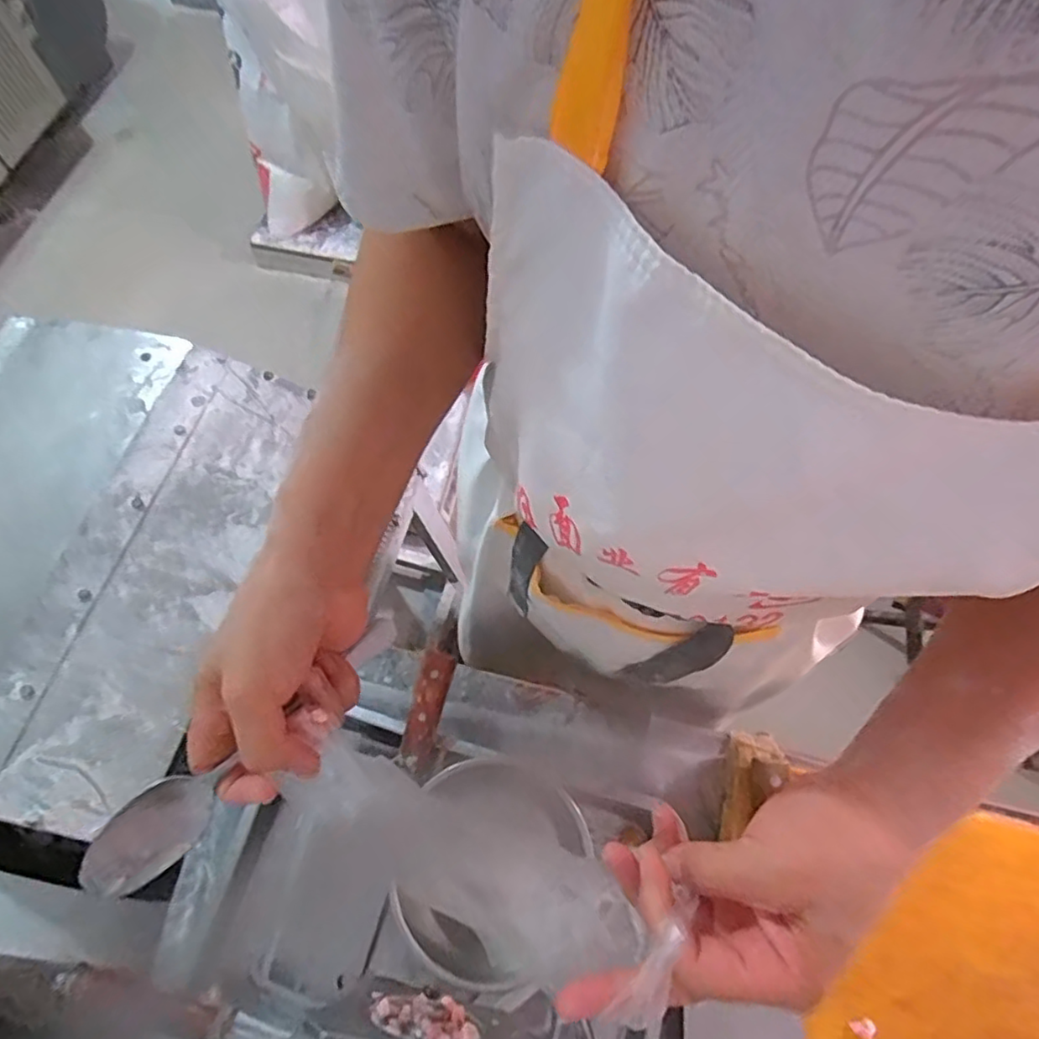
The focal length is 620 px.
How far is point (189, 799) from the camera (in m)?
0.356
